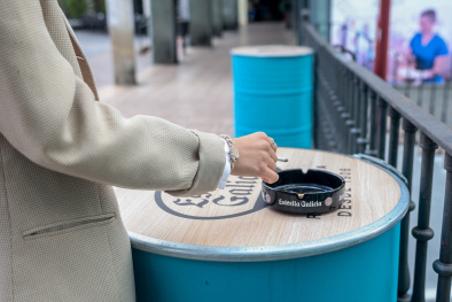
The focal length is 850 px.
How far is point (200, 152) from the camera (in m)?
1.354
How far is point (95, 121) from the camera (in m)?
1.277
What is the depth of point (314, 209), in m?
1.543
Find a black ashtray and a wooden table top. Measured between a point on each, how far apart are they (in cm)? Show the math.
Black ashtray: pixel (305, 192), depth: about 164.2 cm
Wooden table top: pixel (252, 213), depth: about 158.5 cm
Gap across the image: about 10.7 cm
Depth gap = 164.2 - 158.5 = 5.7 cm
Distance = sqrt(gap across the image^2 + depth gap^2) = sqrt(10.7^2 + 5.7^2) = 12.1 cm
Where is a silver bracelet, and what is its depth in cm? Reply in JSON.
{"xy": [231, 149], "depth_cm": 138.8}
